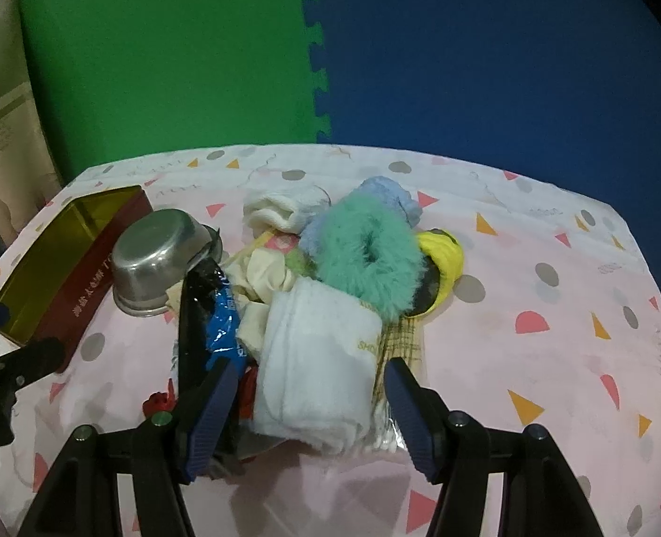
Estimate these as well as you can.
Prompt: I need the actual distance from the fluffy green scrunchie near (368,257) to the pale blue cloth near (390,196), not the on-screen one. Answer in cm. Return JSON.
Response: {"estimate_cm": 7.4}

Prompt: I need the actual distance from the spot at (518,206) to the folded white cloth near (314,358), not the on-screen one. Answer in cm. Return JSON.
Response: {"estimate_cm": 33.3}

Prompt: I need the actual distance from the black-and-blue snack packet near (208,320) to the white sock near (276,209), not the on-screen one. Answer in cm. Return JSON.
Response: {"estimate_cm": 10.4}

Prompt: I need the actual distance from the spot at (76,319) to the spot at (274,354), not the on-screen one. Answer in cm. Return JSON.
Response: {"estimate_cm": 22.2}

